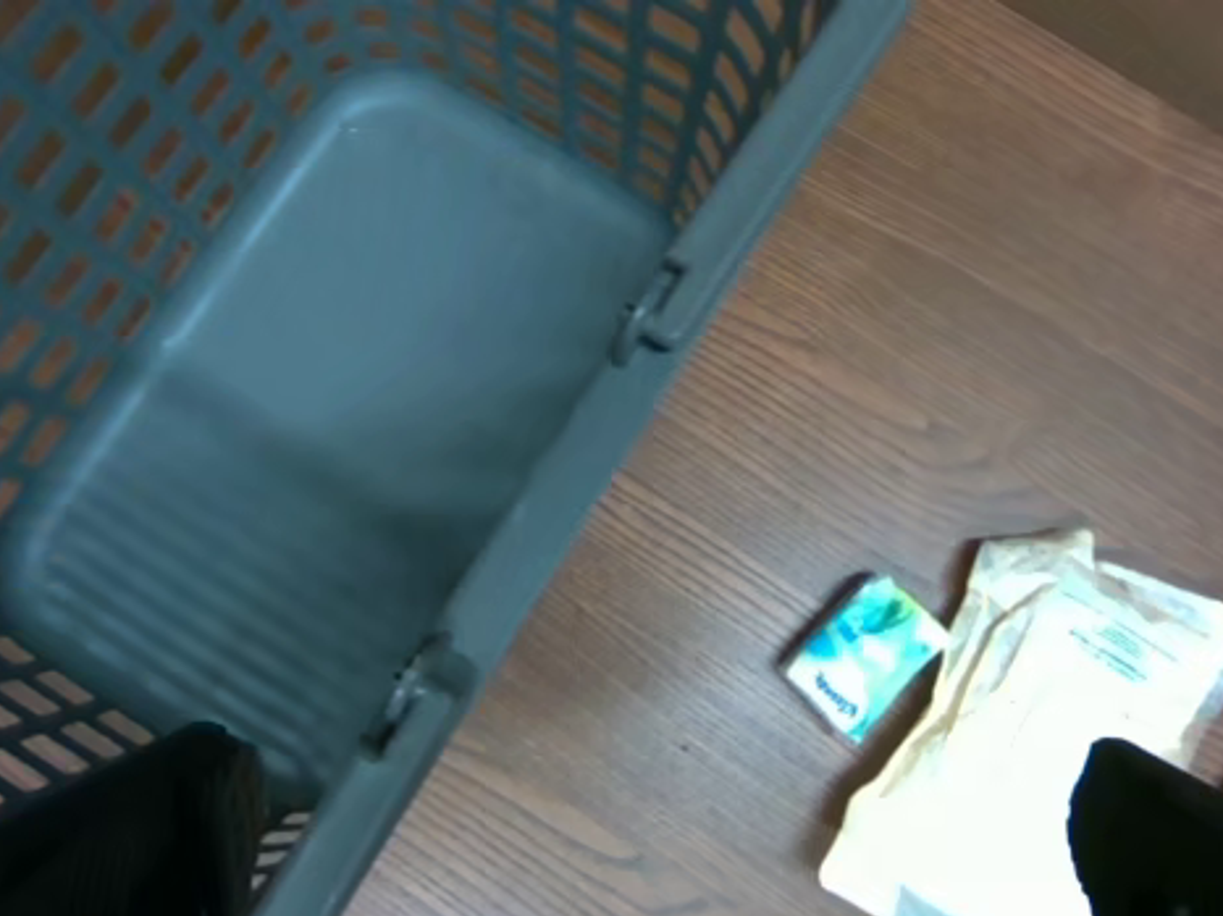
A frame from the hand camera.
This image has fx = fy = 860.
Operator: Does the small teal packet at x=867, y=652 measure less than 9 cm in width?
Robot: yes
Operator: left or right: which way should the small teal packet move to be centred horizontally in the shot?
Robot: left
